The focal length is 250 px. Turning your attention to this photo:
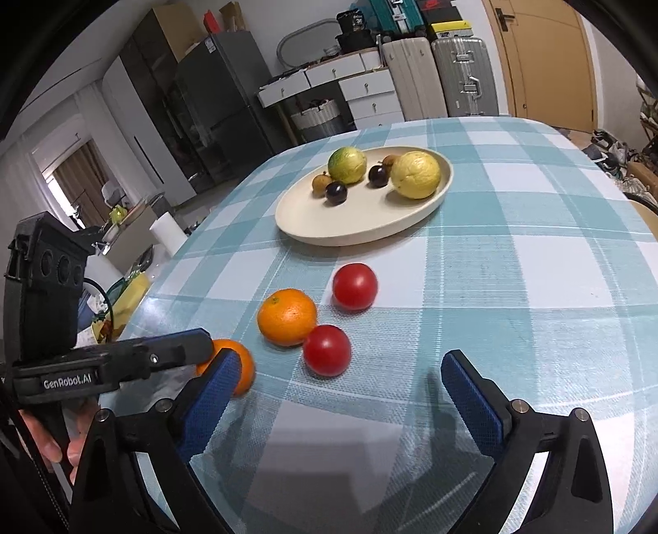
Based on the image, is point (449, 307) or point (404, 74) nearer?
point (449, 307)

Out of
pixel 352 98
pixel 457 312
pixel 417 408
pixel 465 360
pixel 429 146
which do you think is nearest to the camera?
pixel 465 360

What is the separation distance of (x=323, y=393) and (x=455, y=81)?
1.86 meters

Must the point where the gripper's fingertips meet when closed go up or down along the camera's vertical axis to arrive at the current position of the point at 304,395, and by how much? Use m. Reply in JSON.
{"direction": "down", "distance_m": 0.035}

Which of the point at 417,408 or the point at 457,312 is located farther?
the point at 457,312

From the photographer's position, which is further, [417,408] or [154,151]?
[154,151]

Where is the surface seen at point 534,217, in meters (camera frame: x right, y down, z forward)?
(0.180, -0.062, 0.179)

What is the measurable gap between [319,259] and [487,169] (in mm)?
238

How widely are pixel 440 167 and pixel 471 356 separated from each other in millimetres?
209

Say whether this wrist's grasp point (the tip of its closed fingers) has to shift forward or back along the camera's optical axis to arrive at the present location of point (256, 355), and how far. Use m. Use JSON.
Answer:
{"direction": "forward", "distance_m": 0.055}

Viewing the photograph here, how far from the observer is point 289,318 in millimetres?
161

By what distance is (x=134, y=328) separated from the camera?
0.29 metres

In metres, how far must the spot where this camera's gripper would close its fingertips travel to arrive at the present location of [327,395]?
0.04

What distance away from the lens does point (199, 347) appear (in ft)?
0.46

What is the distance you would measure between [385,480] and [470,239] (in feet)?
0.61

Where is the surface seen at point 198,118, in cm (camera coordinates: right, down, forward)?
(-145.5, -169.8, 185.3)

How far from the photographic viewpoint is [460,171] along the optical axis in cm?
26.6

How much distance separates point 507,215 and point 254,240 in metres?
0.29

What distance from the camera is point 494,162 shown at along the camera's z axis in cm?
26.0

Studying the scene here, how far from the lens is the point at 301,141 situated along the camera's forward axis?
206.4 centimetres

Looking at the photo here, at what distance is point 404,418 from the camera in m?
0.12

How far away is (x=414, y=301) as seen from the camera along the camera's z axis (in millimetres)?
170

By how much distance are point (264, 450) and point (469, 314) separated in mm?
158

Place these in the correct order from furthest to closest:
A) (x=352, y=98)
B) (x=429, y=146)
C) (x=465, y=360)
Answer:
(x=352, y=98) → (x=429, y=146) → (x=465, y=360)

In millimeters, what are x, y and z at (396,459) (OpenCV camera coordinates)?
(29, 91, 106)

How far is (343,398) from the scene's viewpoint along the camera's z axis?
14.0 centimetres

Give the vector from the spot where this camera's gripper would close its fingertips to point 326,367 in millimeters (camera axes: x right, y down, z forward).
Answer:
(-9, 10, 8)
